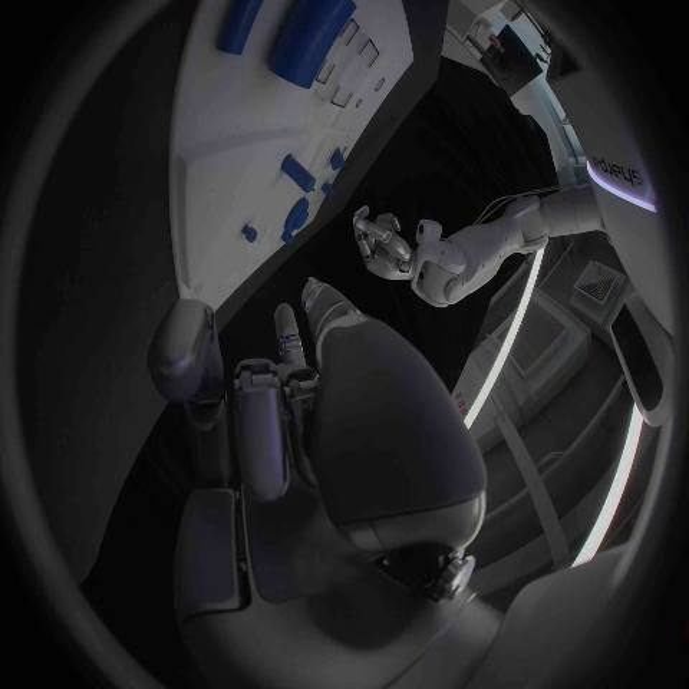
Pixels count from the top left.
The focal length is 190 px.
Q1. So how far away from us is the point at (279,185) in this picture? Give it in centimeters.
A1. It's about 18.4 centimeters away.

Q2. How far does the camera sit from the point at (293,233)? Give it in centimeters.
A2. Estimated at 39.4 centimeters.

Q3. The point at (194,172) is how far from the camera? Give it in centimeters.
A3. 8.0 centimeters or so.

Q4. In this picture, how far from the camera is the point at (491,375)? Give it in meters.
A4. Depth: 1.274 meters.

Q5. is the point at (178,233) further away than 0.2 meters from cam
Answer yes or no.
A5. No

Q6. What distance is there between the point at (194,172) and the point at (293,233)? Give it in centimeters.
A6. Close to 33.3 centimeters.

